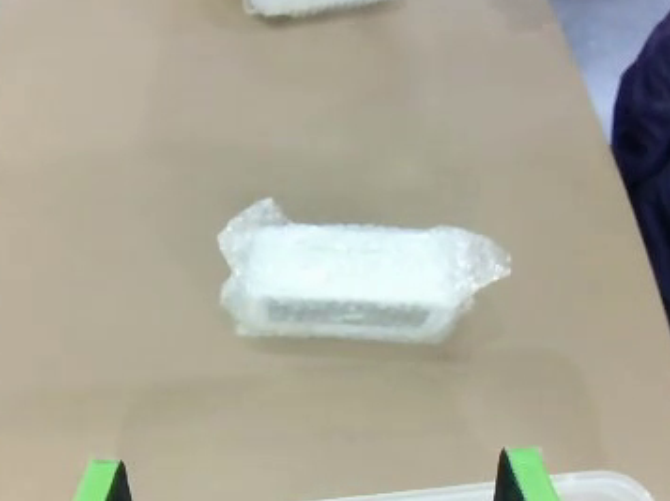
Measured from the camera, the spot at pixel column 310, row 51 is 62.6 cm away.
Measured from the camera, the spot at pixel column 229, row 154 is 56.8 cm away.
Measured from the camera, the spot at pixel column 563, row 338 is 49.0 cm away.
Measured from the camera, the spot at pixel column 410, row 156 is 56.7 cm away.
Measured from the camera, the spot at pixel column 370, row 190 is 55.1 cm away.
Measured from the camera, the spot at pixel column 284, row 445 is 45.3 cm away.
